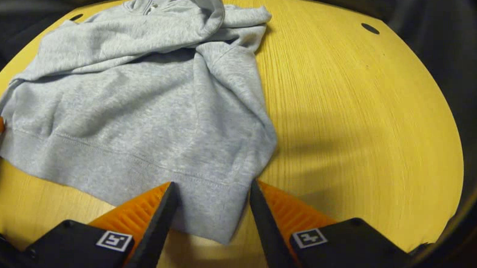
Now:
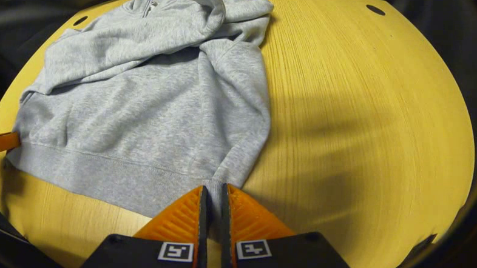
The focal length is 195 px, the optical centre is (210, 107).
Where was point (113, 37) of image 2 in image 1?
[111, 31]
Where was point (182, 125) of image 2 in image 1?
[170, 122]
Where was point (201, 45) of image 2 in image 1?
[198, 46]
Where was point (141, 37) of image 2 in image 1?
[139, 33]
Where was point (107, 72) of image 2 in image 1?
[99, 65]
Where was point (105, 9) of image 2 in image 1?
[104, 7]
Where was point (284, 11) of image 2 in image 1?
[280, 23]
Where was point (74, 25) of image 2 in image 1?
[70, 20]
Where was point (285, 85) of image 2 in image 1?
[278, 95]
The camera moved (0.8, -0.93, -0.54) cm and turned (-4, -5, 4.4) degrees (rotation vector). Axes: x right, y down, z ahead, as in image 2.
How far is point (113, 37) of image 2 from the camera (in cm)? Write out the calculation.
Same point in image 1: (111, 31)
Lens distortion: too large to triangulate
Depth ≈ 22.8 cm
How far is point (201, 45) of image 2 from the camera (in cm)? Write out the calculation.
Same point in image 1: (198, 46)
Lens distortion: too large to triangulate
Depth ≈ 21.3 cm
